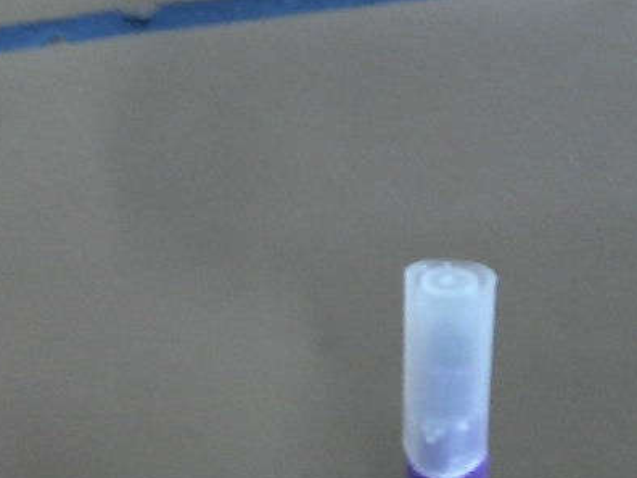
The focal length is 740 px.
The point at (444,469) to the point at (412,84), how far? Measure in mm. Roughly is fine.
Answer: Approximately 149mm.
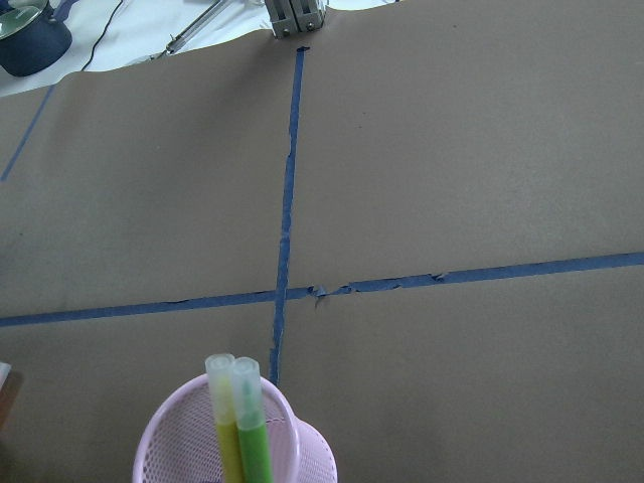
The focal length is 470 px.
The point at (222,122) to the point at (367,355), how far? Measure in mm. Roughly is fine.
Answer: Approximately 336mm.
